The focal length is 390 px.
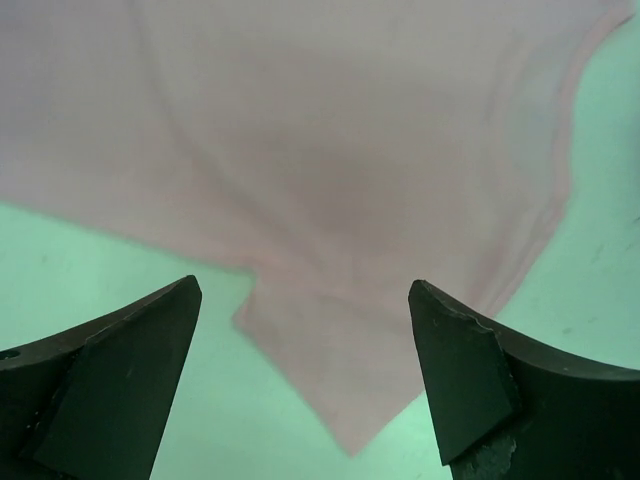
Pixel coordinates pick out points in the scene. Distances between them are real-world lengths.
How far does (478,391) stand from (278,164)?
28.1 cm

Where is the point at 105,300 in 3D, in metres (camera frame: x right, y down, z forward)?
(-0.194, 0.049, 0.350)

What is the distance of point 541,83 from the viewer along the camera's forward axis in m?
0.328

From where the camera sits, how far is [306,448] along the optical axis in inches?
13.12

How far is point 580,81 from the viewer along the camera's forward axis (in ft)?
1.070

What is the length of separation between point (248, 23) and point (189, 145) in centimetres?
12.2

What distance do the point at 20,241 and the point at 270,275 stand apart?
23.6 cm

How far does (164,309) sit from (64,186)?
310mm

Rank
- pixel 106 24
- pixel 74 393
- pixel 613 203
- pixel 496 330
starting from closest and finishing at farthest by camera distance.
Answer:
pixel 74 393 < pixel 496 330 < pixel 613 203 < pixel 106 24

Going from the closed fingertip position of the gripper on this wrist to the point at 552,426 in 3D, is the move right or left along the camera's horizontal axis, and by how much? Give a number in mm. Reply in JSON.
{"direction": "right", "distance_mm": 44}

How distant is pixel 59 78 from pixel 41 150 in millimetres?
69

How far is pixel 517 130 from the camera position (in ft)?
1.078

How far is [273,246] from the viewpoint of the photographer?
13.38 inches

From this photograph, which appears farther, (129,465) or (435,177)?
(435,177)

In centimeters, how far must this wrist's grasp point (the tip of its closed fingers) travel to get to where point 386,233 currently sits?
19.6

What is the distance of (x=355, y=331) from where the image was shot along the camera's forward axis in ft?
1.094

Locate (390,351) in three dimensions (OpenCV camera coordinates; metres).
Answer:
(0.059, 0.089, 0.331)

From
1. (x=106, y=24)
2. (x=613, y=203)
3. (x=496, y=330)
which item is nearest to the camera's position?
(x=496, y=330)

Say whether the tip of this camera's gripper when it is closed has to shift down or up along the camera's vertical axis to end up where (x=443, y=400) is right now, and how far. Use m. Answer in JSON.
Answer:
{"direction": "down", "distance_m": 0.029}

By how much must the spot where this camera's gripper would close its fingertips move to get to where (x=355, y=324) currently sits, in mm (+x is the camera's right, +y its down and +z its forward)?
(36, 50, 184)

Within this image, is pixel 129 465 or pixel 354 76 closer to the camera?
pixel 129 465

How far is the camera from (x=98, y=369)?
0.084 metres

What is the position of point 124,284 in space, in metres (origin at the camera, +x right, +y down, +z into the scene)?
(-0.176, 0.035, 0.349)

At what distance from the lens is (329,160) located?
339mm

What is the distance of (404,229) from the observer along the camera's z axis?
33.3 cm

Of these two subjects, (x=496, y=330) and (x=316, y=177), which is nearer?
(x=496, y=330)

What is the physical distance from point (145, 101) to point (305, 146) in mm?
153
